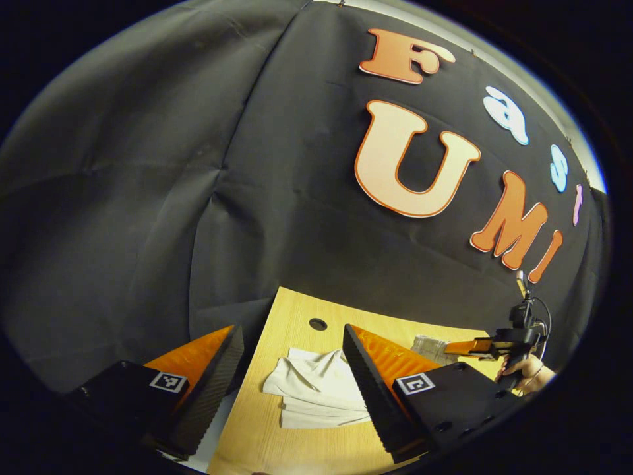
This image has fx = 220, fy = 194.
Could you estimate how far the point at (x=149, y=254) is from the camera? I need it in mm. No need to be exact.

327 millimetres.

Could you estimate how far the point at (x=451, y=136) is from the camera? I need it in mm. No need to be exact.

431 millimetres.

Could you estimate how far the point at (x=138, y=226) is from the camera? I need it in mm. No need to be exact.

288 millimetres.

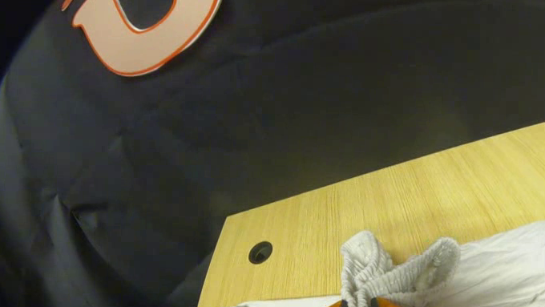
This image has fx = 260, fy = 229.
Could you estimate how far the point at (x=143, y=260) is from the camera? I need it in mm. No need to be exact.

633 millimetres.

Could you estimate how far the point at (x=362, y=183) is from the camera? I need it in mm. No need to be exact.

494 millimetres.

Could you estimate how far the point at (x=204, y=47) is from the camera? I need it in mm. No need to be exact.

335 millimetres.

